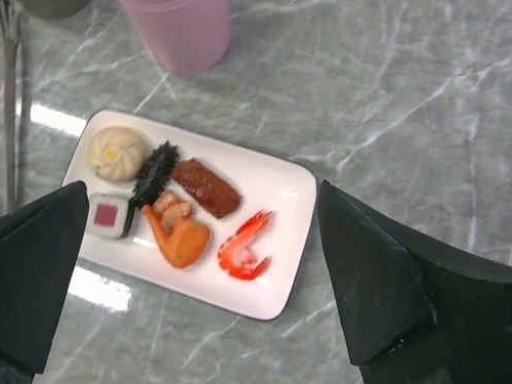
Input: What's the camera depth reading for the white plate at (291,195)?
Output: 401 mm
Input: Jaw opening for the pale bun at (118,153)?
Output: 59 mm
Input: What's the length of the vector from the pale bun at (118,153) to the white plate at (291,195)?
Output: 177 mm
Input: What is the depth value of the pale bun at (118,153)?
Output: 401 mm
